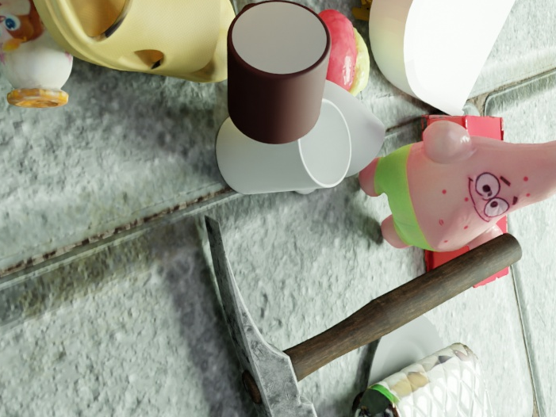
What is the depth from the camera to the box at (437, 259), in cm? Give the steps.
Edges: (473, 116), (477, 286)
Real span parallel to the image plane: about 24.2 cm
Apparent span = sqrt((477 - 473)^2 + (286 - 116)^2) = 170 px
Focal length: about 730 px
Depth = focal length * real span / apparent span = 730 * 24.2 / 170 = 103.9 cm
